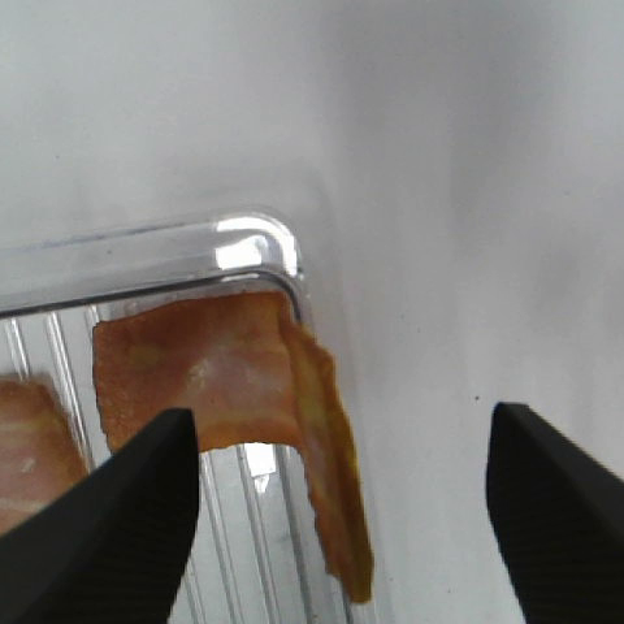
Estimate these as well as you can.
Need the vertical delta between the gripper's pointing axis and the slice @ [3, 458] in gripper coordinates. Roughly is fine. down: 0.04 metres
